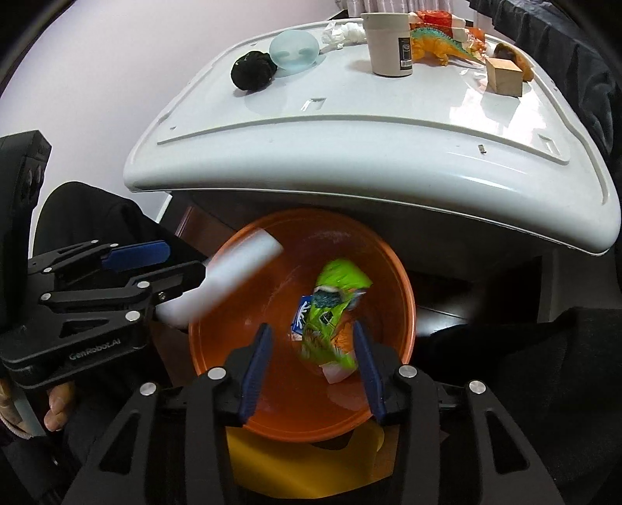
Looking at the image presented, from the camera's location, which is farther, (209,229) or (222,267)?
(209,229)

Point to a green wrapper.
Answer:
[334, 303]

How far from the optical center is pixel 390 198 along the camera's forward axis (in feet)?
0.49

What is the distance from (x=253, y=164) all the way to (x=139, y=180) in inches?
7.79

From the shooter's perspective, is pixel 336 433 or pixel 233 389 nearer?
pixel 233 389

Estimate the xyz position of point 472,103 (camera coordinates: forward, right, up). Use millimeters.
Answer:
(145, 148, 155)

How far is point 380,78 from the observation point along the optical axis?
183 millimetres

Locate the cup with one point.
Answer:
[389, 43]

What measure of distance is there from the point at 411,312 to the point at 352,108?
0.18m

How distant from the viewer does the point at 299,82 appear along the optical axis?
211mm

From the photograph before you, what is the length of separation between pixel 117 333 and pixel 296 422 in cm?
20.1

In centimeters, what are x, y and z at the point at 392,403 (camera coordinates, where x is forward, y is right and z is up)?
(6.6, 2.5, -4.3)

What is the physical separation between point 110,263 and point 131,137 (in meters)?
0.58

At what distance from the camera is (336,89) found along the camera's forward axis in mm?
188

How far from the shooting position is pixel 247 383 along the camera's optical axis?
7.6 cm

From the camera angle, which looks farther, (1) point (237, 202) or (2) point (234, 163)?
(1) point (237, 202)

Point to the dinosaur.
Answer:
[439,45]

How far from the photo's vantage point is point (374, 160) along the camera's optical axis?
14.5 centimetres

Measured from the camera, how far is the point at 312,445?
250 mm

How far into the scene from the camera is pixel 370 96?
0.17m
